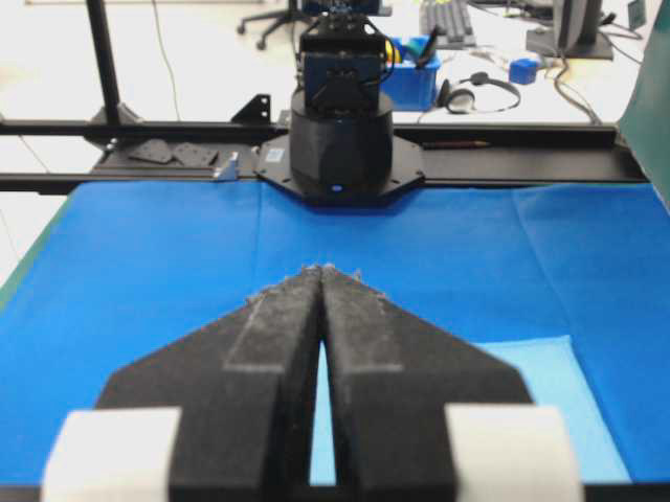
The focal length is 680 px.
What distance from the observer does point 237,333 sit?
0.347 feet

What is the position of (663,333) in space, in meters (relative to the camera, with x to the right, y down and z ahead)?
(0.288, 0.063, 0.588)

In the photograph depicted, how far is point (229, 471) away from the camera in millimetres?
76

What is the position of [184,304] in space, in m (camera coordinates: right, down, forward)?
(-0.131, 0.040, 0.612)

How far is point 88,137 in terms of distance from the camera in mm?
923

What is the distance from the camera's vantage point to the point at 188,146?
90.0 centimetres

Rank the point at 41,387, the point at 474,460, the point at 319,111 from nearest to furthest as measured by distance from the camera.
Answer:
the point at 474,460 → the point at 41,387 → the point at 319,111

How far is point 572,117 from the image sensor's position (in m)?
1.139

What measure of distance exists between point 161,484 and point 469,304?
0.564 m

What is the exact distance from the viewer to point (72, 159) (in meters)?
0.890

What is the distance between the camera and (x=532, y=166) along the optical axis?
849 millimetres

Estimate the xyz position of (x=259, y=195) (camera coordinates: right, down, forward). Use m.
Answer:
(-0.084, -0.077, 0.799)

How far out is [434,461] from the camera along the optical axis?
0.076m

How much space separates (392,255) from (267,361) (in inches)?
23.64

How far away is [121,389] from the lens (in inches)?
3.21

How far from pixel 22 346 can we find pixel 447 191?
0.494 meters

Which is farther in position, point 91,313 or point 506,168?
point 506,168

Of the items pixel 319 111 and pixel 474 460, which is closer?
pixel 474 460

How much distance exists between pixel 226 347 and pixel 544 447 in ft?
0.151

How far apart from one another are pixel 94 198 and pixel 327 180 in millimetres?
269

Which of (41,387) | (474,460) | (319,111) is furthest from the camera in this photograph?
(319,111)

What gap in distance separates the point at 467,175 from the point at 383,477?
0.775 meters

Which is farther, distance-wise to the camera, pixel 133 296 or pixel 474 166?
pixel 474 166
